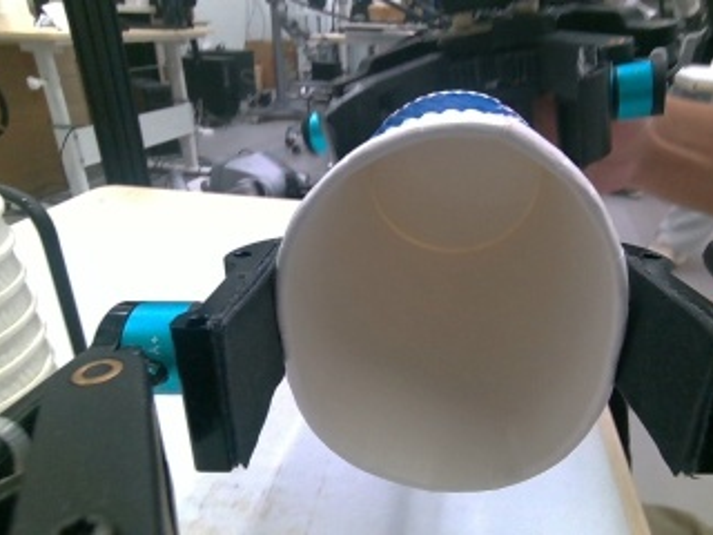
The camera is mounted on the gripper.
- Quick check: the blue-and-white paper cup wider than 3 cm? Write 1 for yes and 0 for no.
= 1
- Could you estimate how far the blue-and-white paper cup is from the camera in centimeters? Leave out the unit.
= 9.4
